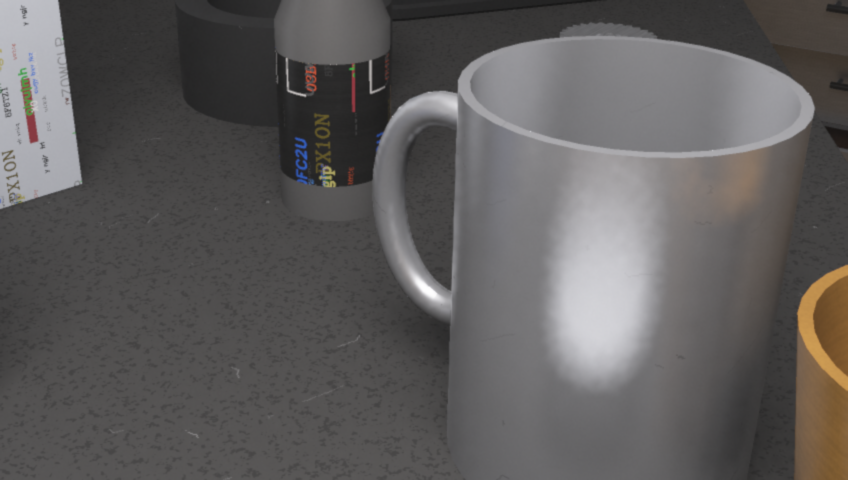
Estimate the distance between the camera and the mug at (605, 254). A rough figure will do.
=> 0.26m
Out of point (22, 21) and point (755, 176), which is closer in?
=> Point (755, 176)
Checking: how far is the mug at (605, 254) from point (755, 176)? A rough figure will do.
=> 0.04m
